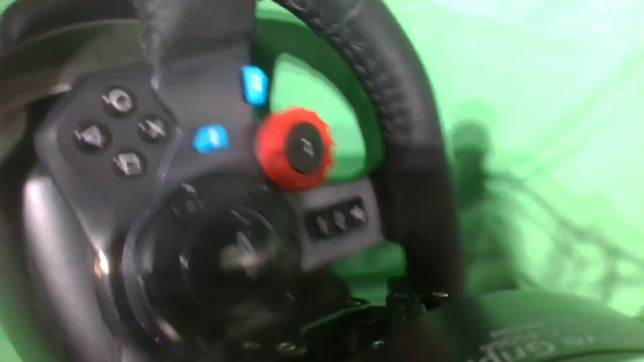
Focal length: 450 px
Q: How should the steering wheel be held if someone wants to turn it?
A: Grip the outer rim
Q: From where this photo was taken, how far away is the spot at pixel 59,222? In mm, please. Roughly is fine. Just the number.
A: 183
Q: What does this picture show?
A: A blurry close-up of a black gaming steering wheel with buttons and a red dial, in front of a bright green background.
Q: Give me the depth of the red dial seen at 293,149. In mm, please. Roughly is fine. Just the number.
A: 184
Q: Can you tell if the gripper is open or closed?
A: No, it's not clear
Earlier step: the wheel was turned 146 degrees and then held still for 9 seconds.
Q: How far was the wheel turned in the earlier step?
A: The wheel was turned 146 degrees.
